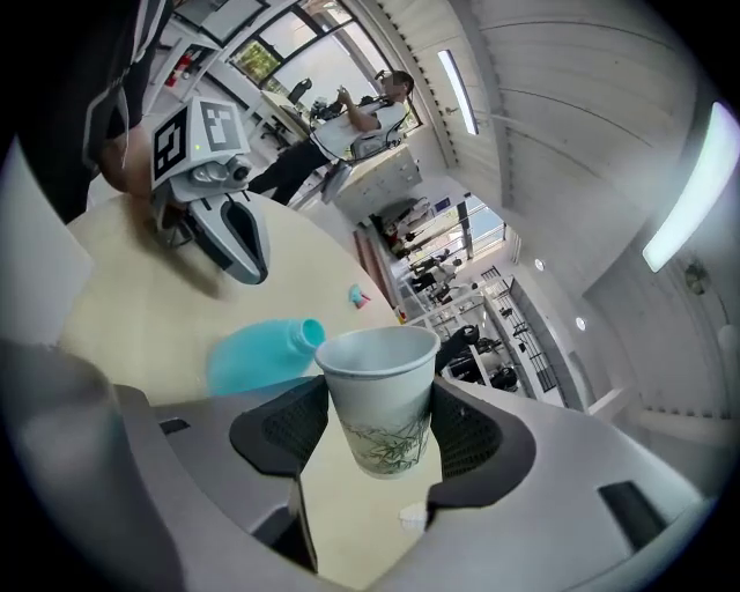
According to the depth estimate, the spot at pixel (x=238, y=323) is 18.5 cm from the camera.
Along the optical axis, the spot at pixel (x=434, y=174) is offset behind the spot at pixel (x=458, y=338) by 229.8 cm.
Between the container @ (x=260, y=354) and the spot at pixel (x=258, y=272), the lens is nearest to the container @ (x=260, y=354).
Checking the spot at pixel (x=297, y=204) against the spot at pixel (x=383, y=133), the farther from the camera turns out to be the spot at pixel (x=297, y=204).
